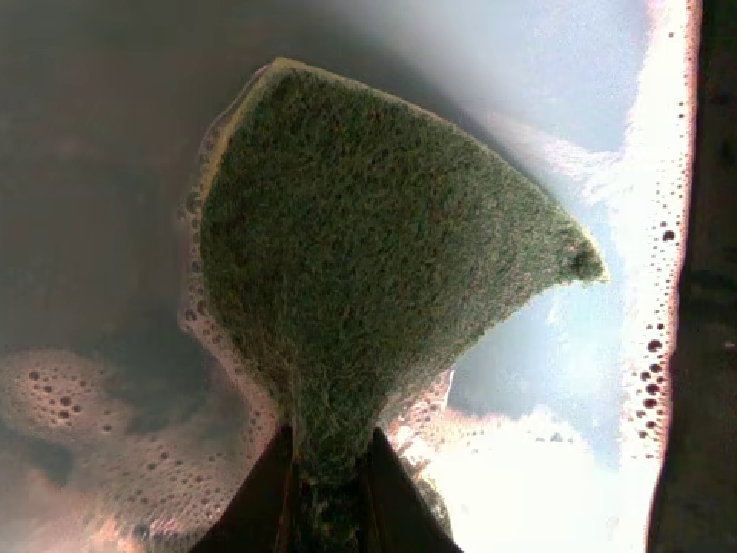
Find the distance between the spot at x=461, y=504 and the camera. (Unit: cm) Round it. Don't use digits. eleven centimetres
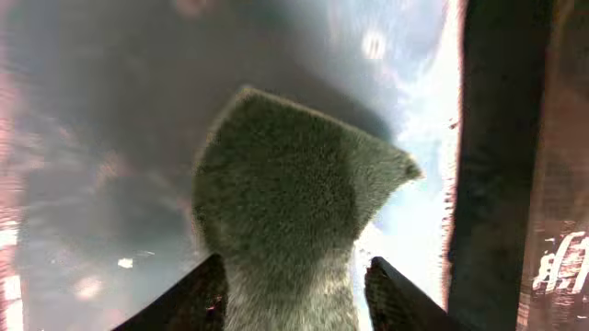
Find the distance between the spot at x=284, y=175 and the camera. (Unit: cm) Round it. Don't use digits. twelve centimetres
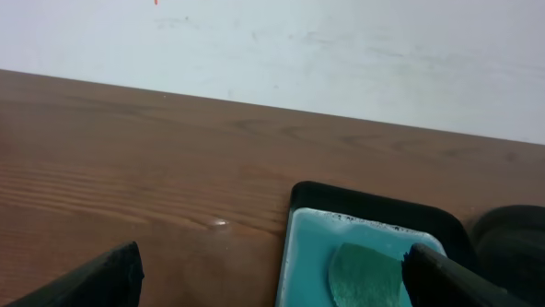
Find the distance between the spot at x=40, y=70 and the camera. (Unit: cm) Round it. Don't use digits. fifty-six centimetres
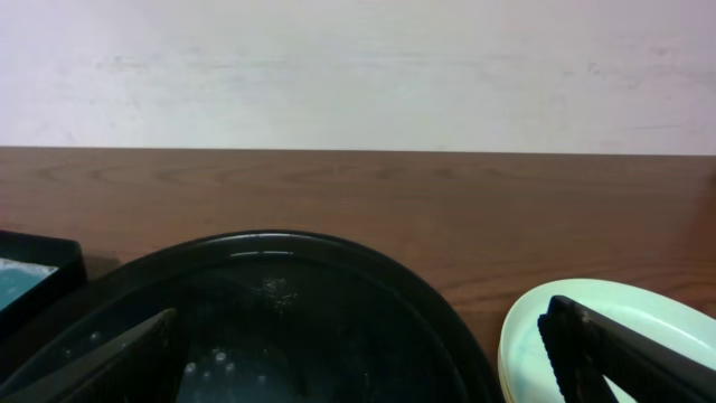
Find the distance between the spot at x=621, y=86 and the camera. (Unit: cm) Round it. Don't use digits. fifty-six centimetres
